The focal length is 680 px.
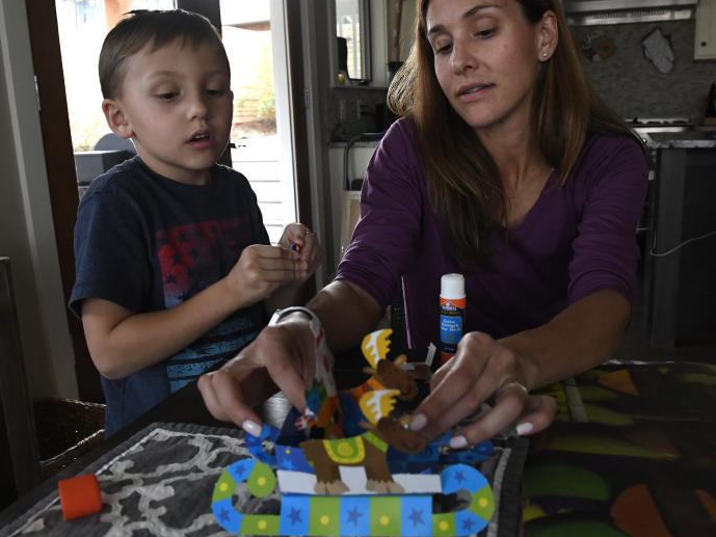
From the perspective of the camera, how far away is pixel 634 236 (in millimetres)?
1024

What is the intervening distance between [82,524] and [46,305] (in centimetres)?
153

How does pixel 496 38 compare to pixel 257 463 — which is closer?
pixel 257 463

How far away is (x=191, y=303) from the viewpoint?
96cm

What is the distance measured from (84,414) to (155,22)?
3.73 ft

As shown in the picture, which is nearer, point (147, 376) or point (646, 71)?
point (147, 376)

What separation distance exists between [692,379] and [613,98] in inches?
197

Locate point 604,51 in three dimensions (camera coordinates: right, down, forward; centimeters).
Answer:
(190, -167, 523)

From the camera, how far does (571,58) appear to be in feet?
3.81

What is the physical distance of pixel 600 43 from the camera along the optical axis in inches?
206

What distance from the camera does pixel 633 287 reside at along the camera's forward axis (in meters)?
0.94

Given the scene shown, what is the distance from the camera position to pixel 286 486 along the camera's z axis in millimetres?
516

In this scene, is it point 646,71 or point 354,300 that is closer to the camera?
point 354,300

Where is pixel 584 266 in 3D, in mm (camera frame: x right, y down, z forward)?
(319, -3, 953)

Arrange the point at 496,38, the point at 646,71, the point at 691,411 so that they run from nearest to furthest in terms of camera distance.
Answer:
1. the point at 691,411
2. the point at 496,38
3. the point at 646,71

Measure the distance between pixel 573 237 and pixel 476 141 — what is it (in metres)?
0.24

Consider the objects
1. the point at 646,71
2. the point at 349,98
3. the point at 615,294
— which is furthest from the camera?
the point at 646,71

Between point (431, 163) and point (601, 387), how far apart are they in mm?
530

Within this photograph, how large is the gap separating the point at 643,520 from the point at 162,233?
807mm

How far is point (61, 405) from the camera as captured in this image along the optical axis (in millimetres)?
1833

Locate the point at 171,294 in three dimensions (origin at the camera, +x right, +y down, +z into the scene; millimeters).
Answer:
(-288, 40, 1057)

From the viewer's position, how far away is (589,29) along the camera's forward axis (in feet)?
17.2

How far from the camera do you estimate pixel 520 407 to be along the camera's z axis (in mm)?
574
